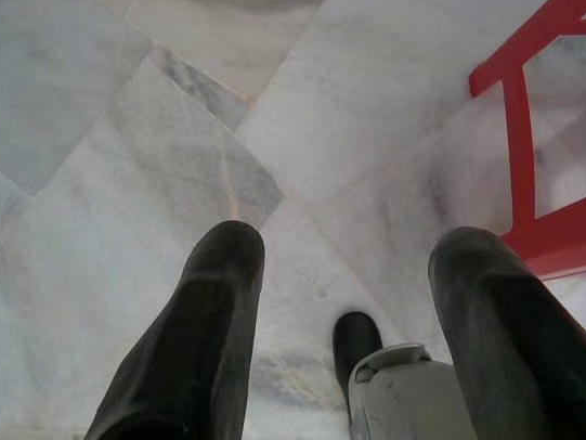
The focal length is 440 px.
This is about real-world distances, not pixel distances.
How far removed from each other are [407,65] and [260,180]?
298 mm

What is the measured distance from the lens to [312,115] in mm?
691

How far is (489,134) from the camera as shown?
664 millimetres

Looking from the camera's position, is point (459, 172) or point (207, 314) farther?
point (459, 172)

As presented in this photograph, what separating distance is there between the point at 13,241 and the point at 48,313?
0.130 m

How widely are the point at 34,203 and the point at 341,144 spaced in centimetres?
49.6

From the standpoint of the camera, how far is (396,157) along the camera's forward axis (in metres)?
0.671

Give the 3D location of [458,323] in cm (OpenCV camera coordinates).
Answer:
(3.3, 2.1, 8.6)

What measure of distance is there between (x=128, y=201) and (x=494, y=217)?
0.565 m

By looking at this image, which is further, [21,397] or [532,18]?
[21,397]

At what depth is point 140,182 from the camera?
0.701 metres

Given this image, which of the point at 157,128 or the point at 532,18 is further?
the point at 157,128

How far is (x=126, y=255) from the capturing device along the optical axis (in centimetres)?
68.7

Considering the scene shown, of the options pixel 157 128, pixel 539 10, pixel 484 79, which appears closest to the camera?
pixel 539 10

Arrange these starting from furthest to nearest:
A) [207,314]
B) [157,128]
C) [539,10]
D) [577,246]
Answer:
[157,128]
[539,10]
[577,246]
[207,314]

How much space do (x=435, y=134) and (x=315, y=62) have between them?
224 millimetres

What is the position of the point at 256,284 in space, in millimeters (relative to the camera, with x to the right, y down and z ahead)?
(-8, 15, 99)

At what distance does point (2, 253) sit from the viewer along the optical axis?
2.321 feet

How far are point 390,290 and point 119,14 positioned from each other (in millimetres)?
629

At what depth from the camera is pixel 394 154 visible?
67.2 centimetres

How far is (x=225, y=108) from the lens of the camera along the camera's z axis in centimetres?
70.4

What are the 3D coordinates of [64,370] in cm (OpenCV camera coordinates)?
(-34.8, 22.9, 67.4)

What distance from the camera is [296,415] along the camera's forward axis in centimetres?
63.1
